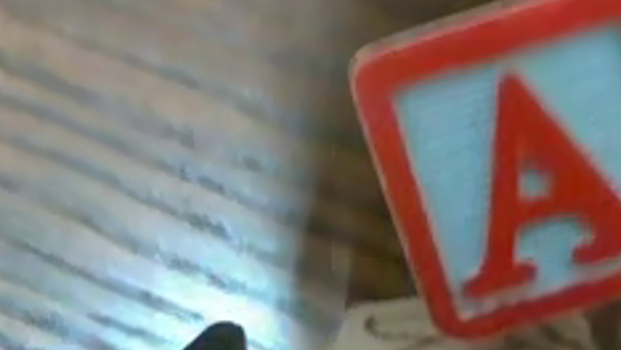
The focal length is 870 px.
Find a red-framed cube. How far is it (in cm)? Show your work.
Position in the image: (526, 104)
Endpoints: (494, 7), (588, 305)
Size in the image = sqrt((588 - 494)^2 + (305 - 7)^2) = 312 px
Real size: about 2.9 cm
Depth = focal length * real size / size in the image = 870 * 2.9 / 312 = 8.1 cm
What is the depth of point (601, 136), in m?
0.079
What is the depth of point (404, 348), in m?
0.089
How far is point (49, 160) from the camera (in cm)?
11.2
